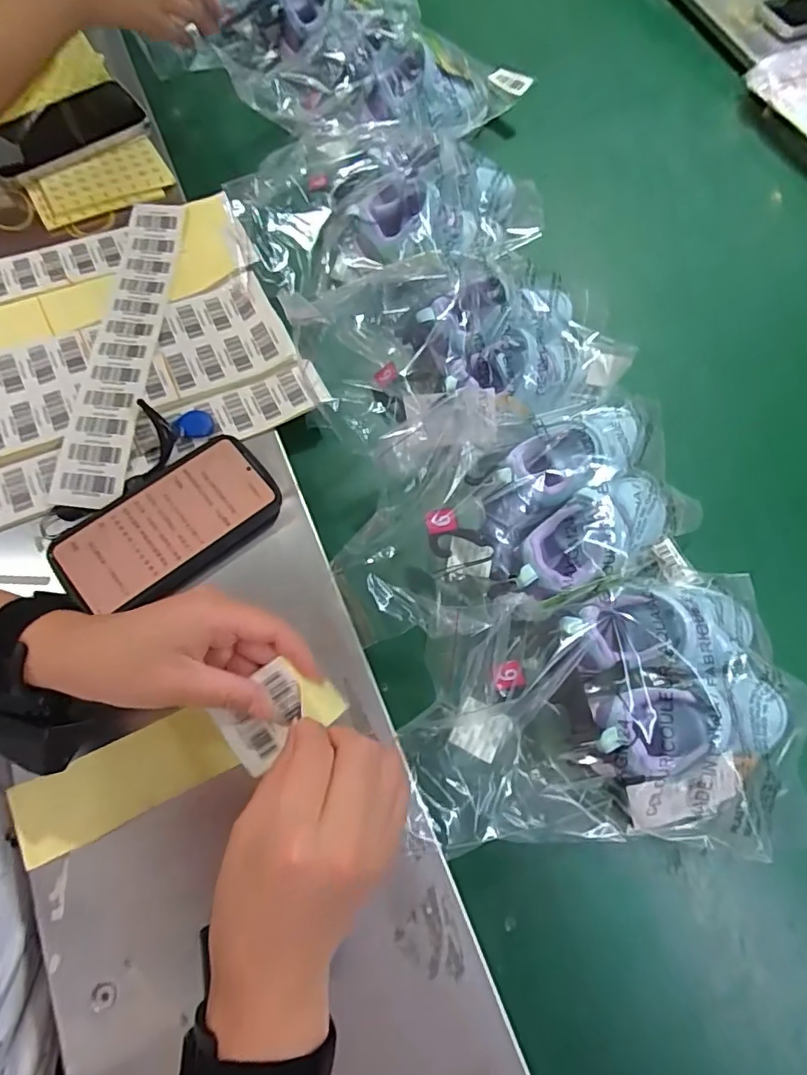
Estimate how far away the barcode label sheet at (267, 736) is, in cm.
32.9
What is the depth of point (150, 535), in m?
0.416
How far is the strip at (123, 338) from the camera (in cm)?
48.2
